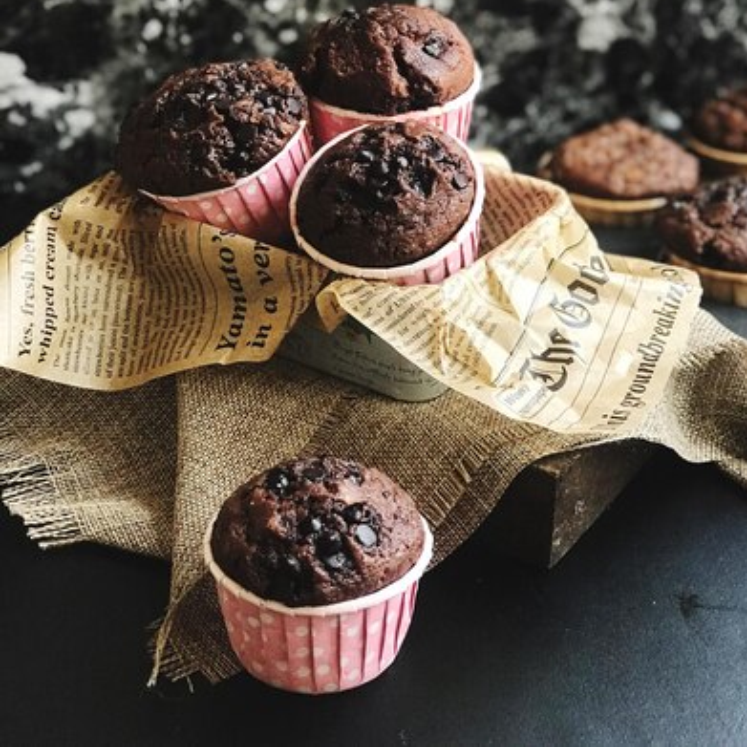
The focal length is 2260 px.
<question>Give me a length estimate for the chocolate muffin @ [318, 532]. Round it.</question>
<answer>It's about 6 centimeters long.</answer>
